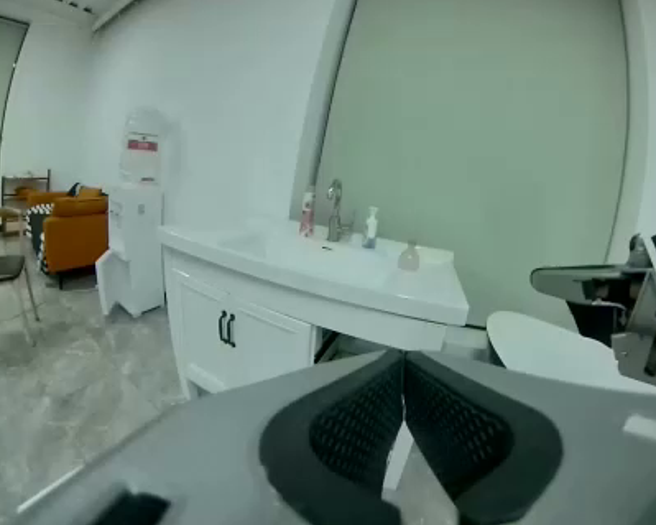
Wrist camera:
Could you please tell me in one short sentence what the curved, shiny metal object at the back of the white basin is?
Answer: It is a faucet for the sink.
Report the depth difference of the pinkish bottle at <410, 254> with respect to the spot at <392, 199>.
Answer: -296 mm
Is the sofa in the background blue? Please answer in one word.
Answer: No
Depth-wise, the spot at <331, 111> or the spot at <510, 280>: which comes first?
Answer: The spot at <510, 280>
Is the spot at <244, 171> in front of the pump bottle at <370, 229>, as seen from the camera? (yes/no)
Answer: No
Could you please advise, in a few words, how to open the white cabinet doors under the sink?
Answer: Pull the black handles gently outward.
